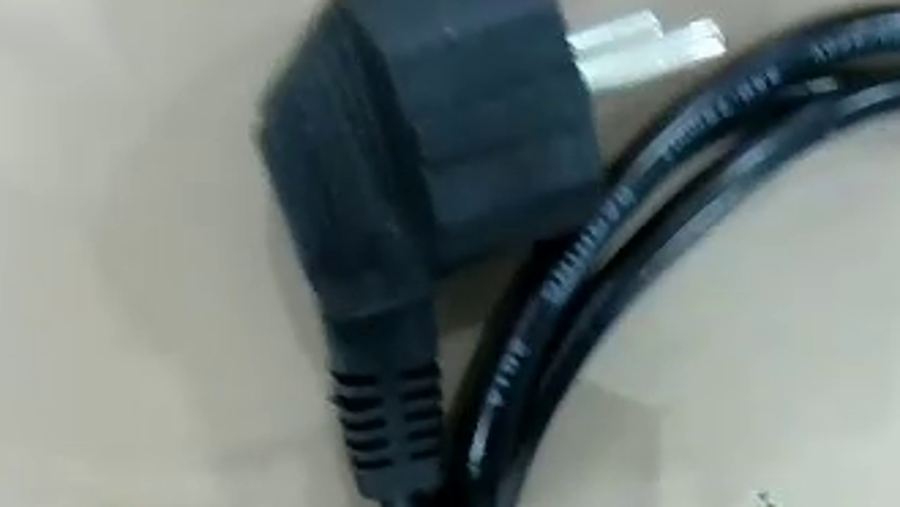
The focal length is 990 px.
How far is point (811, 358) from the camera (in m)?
0.153
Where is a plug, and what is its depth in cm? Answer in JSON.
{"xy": [429, 121], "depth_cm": 10.0}
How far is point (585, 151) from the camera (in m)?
0.105
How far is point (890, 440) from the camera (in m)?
0.161
